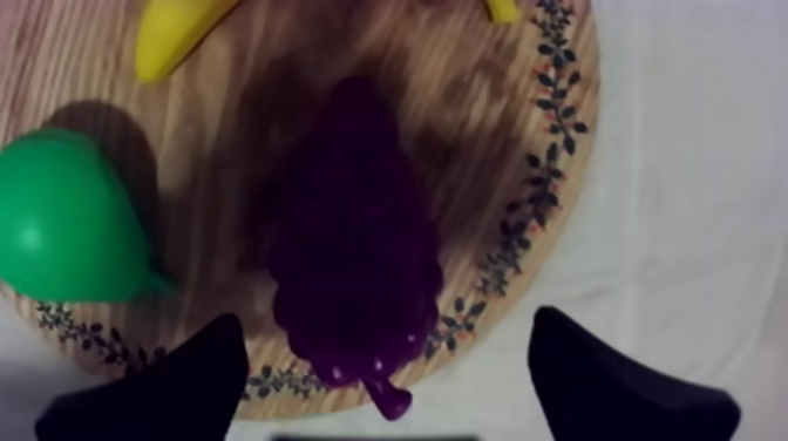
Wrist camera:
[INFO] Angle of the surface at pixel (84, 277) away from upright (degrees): 48
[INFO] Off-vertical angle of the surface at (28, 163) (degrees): 54
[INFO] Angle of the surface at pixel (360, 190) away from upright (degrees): 66
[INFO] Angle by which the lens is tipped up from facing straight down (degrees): 22
